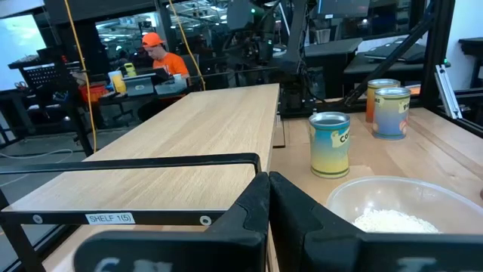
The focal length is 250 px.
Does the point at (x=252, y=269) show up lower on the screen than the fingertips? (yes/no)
yes
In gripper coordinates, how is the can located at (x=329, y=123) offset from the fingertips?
5.1 in to the right, then 2.3 in down, then 11.3 in forward
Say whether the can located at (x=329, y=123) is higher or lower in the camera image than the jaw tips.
higher
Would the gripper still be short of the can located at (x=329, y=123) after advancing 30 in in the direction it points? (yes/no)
no
